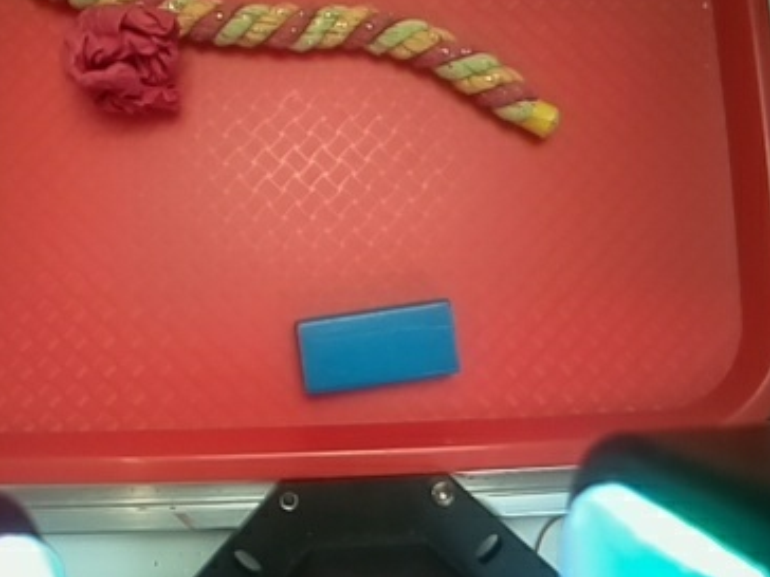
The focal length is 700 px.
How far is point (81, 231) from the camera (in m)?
0.286
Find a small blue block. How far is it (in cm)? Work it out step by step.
Position in the image: (379, 347)
Endpoints: (301, 360), (456, 336)
Size in pixels = √((456 - 301)² + (360 - 336)²) = 157 px
Real size ≈ 6.2 cm
Distance from the camera = focal length × real size / size in pixels = 700 × 6.2 / 157 = 27.6 cm
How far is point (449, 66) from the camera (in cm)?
28.5
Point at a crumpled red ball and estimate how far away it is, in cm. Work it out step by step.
Position in the image: (125, 62)
Endpoints: (66, 61), (178, 61)
Size in pixels = 178 - 66 = 112 px
Real size ≈ 4.1 cm
Distance from the camera = focal length × real size / size in pixels = 700 × 4.1 / 112 = 25.6 cm
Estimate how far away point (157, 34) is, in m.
0.257
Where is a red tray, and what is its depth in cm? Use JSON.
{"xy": [309, 427], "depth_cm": 28.4}
